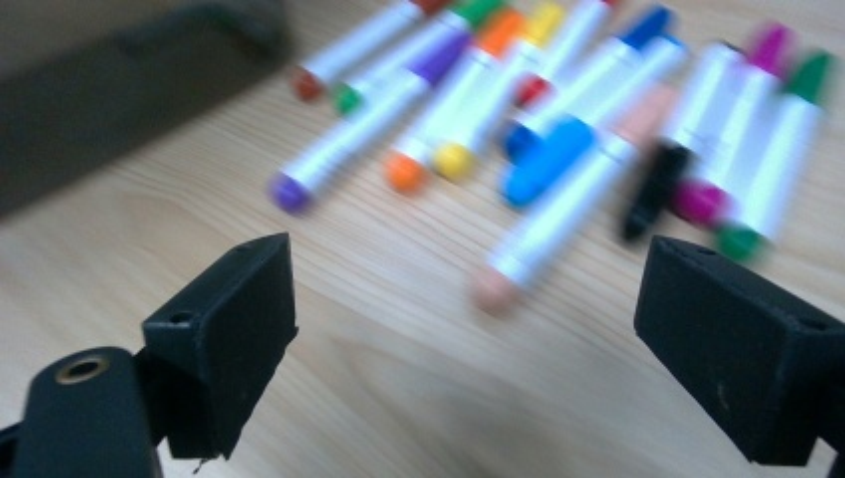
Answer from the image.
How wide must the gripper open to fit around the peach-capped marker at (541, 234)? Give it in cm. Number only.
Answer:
1.5
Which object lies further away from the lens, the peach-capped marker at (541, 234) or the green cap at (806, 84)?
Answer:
green cap
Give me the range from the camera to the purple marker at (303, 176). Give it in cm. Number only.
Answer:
17.2
